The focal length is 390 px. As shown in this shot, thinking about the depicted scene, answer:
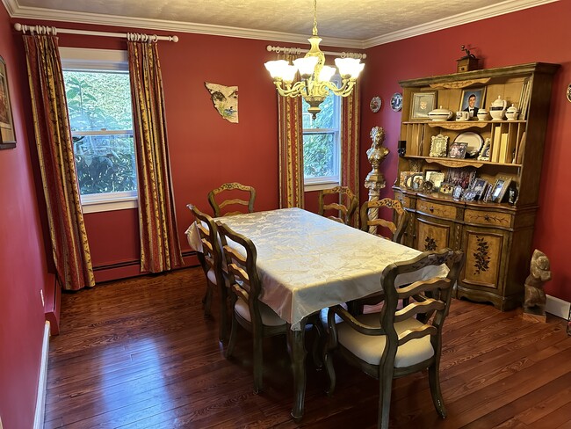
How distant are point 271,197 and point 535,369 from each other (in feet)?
10.2

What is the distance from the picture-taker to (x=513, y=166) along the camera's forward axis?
333 cm

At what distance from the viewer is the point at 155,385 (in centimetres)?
240

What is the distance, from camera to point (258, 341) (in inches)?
90.0

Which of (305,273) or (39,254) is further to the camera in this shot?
(39,254)

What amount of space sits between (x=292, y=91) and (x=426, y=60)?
224 cm

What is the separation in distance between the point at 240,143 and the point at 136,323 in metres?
2.23

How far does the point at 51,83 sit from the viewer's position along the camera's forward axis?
3430mm

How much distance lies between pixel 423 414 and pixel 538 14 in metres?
3.11

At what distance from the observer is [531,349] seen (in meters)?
2.76

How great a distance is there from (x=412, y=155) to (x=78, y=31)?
3.40 metres

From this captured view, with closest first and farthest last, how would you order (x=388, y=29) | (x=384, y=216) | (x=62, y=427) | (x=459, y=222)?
(x=62, y=427) → (x=459, y=222) → (x=388, y=29) → (x=384, y=216)

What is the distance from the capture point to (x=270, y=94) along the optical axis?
452cm

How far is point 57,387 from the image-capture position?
2.37 meters

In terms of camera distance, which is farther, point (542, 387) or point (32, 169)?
point (32, 169)

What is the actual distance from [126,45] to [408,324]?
350 cm

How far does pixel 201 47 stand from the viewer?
4.08 m

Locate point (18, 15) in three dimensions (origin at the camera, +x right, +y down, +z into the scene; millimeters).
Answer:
(-2234, -1667, 3295)

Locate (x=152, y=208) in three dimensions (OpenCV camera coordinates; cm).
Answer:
(-136, -6, 401)

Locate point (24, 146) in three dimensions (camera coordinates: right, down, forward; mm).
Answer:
(-2111, -550, 3176)

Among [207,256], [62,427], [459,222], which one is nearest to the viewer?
[62,427]

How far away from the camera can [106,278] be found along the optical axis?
4000 mm

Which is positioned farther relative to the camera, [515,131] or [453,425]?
[515,131]
